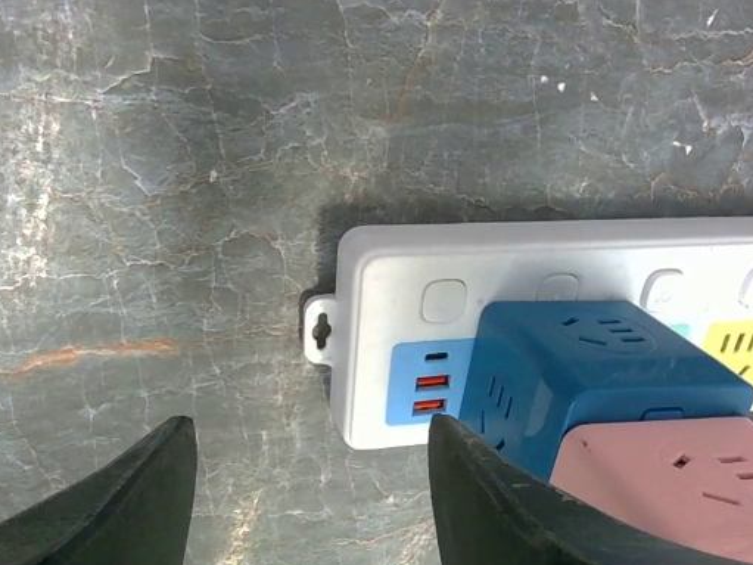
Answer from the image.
If objects are stored in an array ordered by image column, with index 0 at the left, which gets index 0: the blue cube seen at (x=579, y=363) or the white power strip? the blue cube
Which way should a virtual pan shift the view, right or left, so that the blue cube seen at (x=579, y=363) drifts toward the edge? left
Looking at this photo's reflection in a mirror, which side of the picture is the white power strip on, right or left? left
